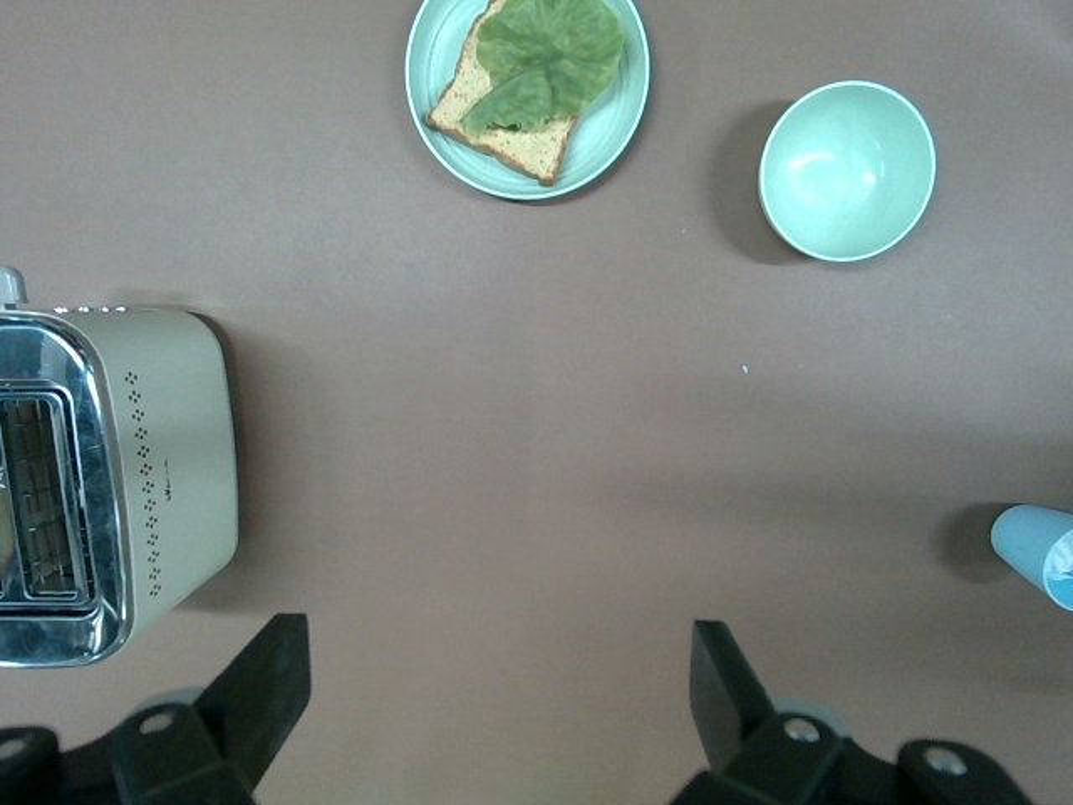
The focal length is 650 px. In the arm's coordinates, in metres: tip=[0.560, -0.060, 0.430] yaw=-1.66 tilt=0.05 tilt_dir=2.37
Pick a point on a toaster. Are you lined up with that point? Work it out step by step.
Toaster: at (118, 435)
Going straight down, the gripper lands at: (545, 418)
Offset right in the image ~ -0.284 m
Offset up in the image ~ 0.016 m, ignoring height (the point only appears below the landing spot because of the viewpoint)
Image right, in the arm's axes = (cos(yaw), sin(yaw)) = (cos(-1.66), sin(-1.66)) = (-0.089, -0.996)
Image up, in the arm's axes = (-sin(yaw), cos(yaw)) = (0.996, -0.089)
Move = offset right * image right + offset up * image up = -0.284 * (-0.089, -0.996) + 0.016 * (0.996, -0.089) = (0.041, 0.281) m
New position = tip + move = (0.560, -0.060) + (0.041, 0.281) = (0.601, 0.221) m
Length of the move = sqrt(0.041**2 + 0.281**2) = 0.284 m
Lined up (within 0.02 m)? 0.284 >= 0.02, so no
